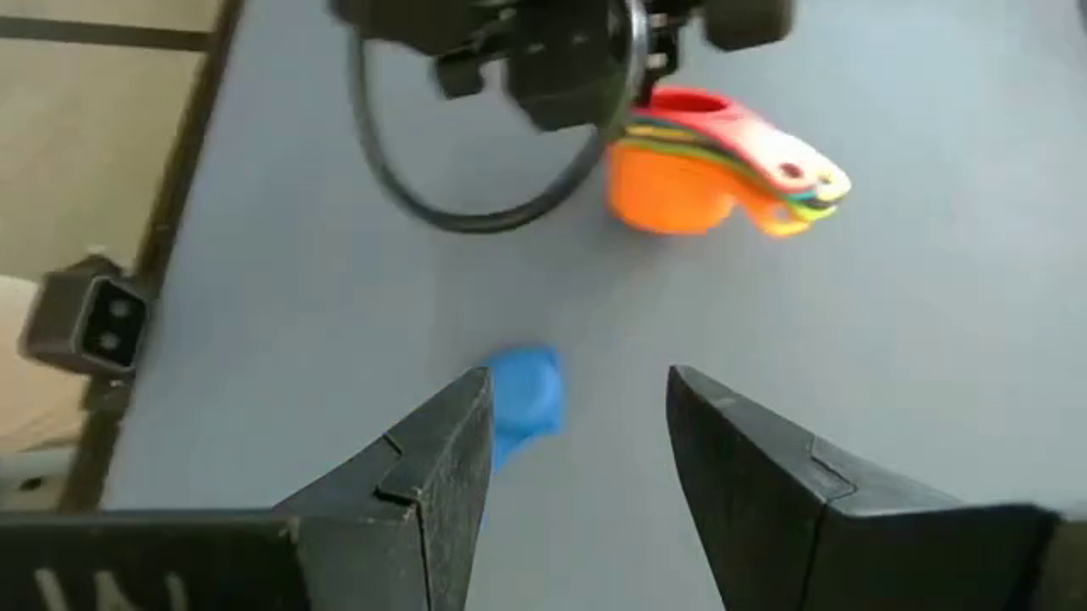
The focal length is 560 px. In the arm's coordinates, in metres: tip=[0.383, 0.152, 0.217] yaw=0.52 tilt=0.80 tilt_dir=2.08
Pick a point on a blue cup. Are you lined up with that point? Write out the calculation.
Blue cup: pixel (523, 394)
Where the gripper would land if lowered vertically: (555, 507)
Error right in the image ≈ -0.017 m
Error up in the image ≈ 0.058 m
Image right, in the arm's axes = (cos(yaw), sin(yaw)) = (cos(0.52), sin(0.52)) = (0.868, 0.497)
Image up, in the arm's axes = (-sin(yaw), cos(yaw)) = (-0.497, 0.868)
Move = error right × image right + error up × image up = -0.017 × (0.868, 0.497) + 0.058 × (-0.497, 0.868) = (-0.044, 0.042) m
New position = tip + move = (0.383, 0.152) + (-0.044, 0.042) = (0.339, 0.194) m
Distance to move = √((-0.044)² + 0.042²) = 0.061 m
Lined up (within 0.02 m)? 0.061 ≥ 0.02, so no
